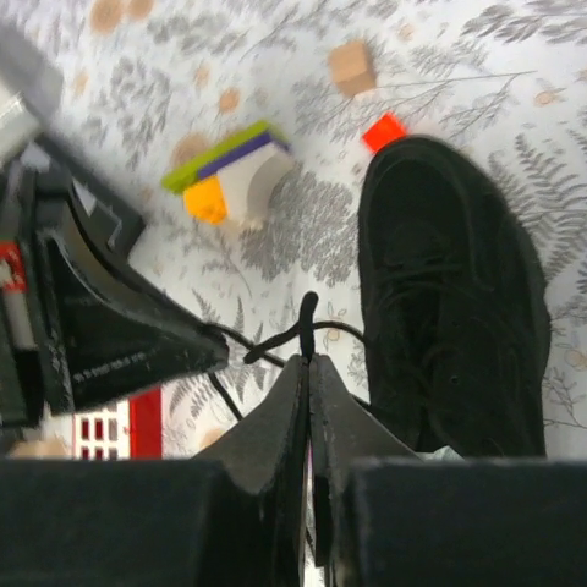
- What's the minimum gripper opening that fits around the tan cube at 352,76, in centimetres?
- Something like 2.7 centimetres.
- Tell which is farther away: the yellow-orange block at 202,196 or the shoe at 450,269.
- The yellow-orange block is further away.
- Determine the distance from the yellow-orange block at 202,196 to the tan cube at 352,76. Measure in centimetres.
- roughly 13.4 centimetres
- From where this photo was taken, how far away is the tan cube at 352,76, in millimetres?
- 352 millimetres.
